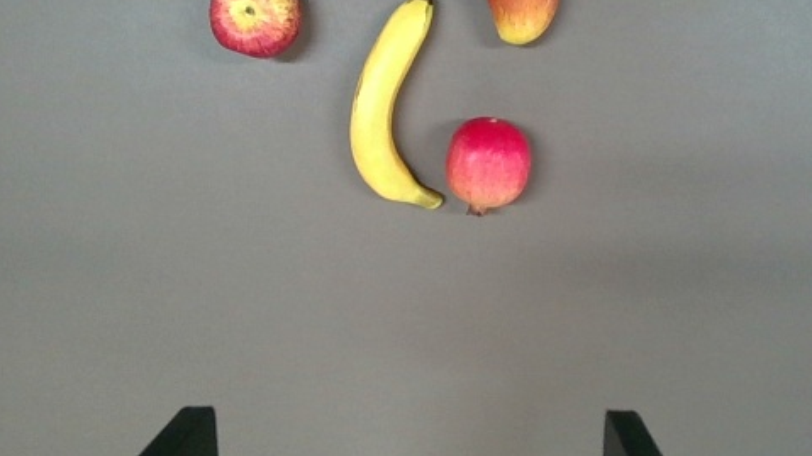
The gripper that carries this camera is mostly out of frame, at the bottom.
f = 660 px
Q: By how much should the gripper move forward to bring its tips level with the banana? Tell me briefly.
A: Around 42.8 cm to go.
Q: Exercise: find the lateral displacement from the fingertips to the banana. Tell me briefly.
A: Probably 5.8 cm to the left.
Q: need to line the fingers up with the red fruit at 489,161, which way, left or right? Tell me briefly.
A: I'd say right.
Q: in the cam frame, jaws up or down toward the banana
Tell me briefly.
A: Move the hand up.
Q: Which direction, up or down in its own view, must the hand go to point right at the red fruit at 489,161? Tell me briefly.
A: I'd say up.
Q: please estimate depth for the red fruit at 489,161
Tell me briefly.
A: 55.2 cm, roughly.
